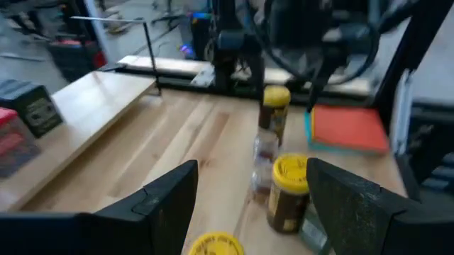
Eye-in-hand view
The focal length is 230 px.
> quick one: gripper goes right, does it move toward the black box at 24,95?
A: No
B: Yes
A
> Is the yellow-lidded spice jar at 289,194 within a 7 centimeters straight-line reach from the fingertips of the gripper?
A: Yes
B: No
B
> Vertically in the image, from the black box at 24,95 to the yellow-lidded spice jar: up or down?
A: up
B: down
B
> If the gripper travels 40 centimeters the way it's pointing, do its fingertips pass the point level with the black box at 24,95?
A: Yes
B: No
A
